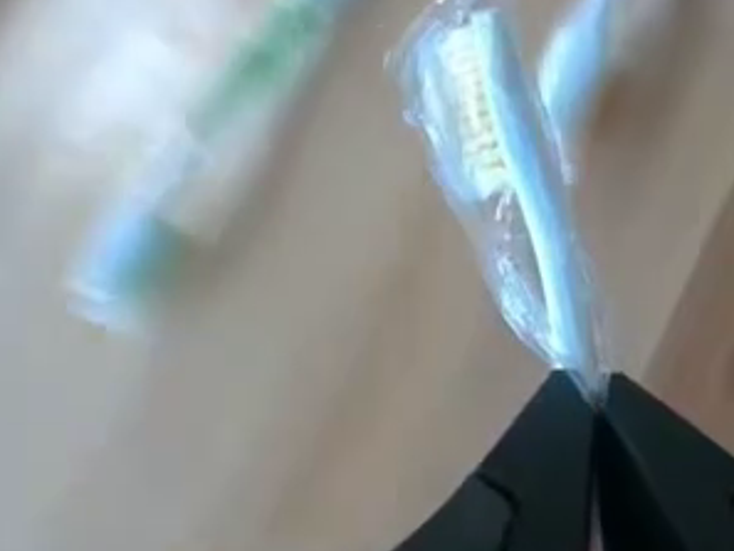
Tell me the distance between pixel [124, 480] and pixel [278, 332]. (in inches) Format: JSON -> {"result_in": 2.3}
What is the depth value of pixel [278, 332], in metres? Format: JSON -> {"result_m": 0.228}
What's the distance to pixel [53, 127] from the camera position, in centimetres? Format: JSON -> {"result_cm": 30.6}
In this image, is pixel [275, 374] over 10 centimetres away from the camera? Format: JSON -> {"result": true}
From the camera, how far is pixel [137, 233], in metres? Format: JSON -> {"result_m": 0.264}
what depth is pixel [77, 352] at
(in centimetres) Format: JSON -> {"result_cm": 25.9}
